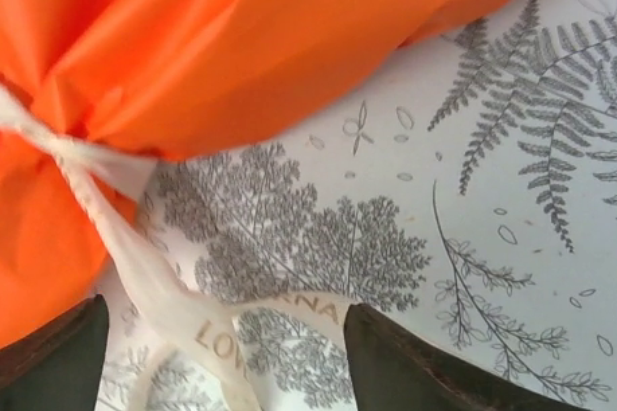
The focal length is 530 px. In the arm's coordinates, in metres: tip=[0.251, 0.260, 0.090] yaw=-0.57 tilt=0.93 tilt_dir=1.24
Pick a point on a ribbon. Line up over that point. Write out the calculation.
Ribbon: at (194, 324)
Where the gripper would land: (283, 295)
Gap right in the image ≈ -0.027 m
Gap up in the image ≈ -0.009 m
Image right, in the arm's axes = (cos(yaw), sin(yaw)) = (cos(-0.57), sin(-0.57)) = (0.842, -0.540)
Image up, in the arm's axes = (-sin(yaw), cos(yaw)) = (0.540, 0.842)
Move = gap right × image right + gap up × image up = -0.027 × (0.842, -0.540) + (-0.009) × (0.540, 0.842) = (-0.028, 0.007) m
Goal = tip + move = (0.251, 0.260) + (-0.028, 0.007) = (0.223, 0.267) m
Distance to move = √((-0.028)² + 0.007²) = 0.029 m
Lined up before the move (within 0.02 m)? 0.029 ≥ 0.02, so no
